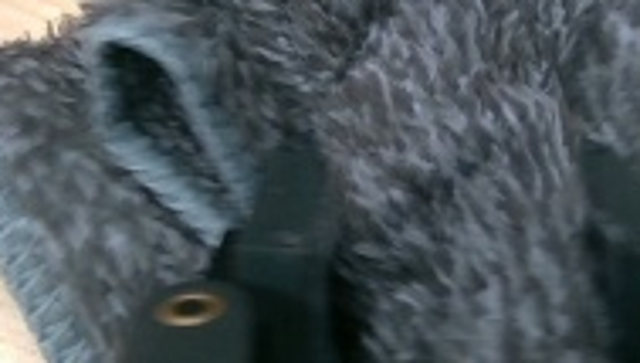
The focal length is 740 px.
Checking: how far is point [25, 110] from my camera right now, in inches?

3.8 inches from the camera.

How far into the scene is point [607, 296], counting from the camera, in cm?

About 7.1 centimeters from the camera.

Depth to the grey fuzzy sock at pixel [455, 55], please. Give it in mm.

The grey fuzzy sock at pixel [455, 55] sits about 89 millimeters away.

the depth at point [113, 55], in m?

The camera is 0.094 meters from point [113, 55].

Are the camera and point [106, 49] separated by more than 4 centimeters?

yes

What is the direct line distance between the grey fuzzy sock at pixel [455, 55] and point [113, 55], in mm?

~43 millimeters

